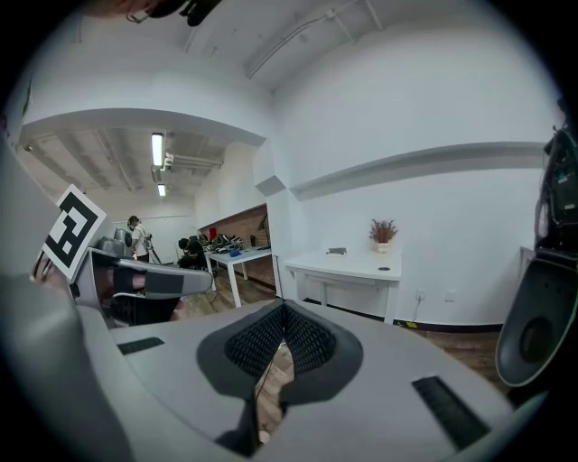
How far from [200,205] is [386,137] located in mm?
5673

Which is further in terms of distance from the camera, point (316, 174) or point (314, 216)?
point (314, 216)

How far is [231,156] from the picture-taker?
258.4 cm

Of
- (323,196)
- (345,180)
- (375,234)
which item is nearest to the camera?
(375,234)

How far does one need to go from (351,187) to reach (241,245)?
5.653 ft

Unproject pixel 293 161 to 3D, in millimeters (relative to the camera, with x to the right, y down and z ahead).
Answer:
(58, -776, 1430)

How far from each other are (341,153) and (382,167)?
14.66 inches

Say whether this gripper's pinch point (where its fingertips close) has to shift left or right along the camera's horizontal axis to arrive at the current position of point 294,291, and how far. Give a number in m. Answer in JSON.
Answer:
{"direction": "right", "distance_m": 0.065}

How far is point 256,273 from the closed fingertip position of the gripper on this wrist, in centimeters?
259.7

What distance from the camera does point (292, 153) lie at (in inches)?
56.14

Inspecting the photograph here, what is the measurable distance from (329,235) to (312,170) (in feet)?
2.298

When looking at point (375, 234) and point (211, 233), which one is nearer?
point (375, 234)

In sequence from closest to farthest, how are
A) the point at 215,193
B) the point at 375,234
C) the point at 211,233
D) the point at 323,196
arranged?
the point at 375,234 < the point at 323,196 < the point at 215,193 < the point at 211,233

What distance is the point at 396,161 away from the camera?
0.879 meters

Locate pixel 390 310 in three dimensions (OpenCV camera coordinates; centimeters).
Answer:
(54.2, 42.1, 56.0)

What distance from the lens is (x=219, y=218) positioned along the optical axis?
326.9 cm

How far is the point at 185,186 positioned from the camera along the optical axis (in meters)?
4.328

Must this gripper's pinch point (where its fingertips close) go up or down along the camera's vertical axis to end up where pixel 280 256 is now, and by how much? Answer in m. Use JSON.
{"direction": "down", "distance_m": 0.268}

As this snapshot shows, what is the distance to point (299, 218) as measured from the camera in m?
1.602

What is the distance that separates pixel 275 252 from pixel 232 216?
1572mm

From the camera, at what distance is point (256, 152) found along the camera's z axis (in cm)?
160.7

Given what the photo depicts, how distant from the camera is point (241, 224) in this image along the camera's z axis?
272.7cm

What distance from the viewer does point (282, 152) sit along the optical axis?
58.46 inches

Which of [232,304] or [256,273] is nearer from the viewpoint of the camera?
[232,304]

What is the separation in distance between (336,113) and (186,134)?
285.3cm

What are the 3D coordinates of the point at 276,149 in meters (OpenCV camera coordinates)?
(-0.128, -0.951, 1.442)

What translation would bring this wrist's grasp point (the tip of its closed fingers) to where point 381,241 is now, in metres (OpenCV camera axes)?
(0.741, 0.027, 0.842)
